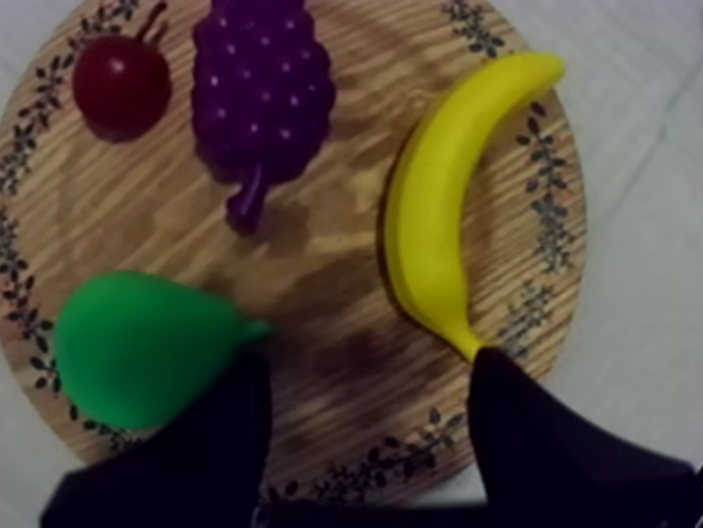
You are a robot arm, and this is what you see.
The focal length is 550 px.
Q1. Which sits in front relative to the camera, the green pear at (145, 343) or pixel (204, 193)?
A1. the green pear at (145, 343)

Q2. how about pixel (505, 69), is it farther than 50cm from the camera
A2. no

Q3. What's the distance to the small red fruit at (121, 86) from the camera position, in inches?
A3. approx. 9.3in

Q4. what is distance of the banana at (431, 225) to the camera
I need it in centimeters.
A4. approx. 23.9cm

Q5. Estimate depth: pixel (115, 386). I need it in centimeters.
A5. approx. 20.8cm

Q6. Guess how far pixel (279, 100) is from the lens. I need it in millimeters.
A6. approx. 230mm

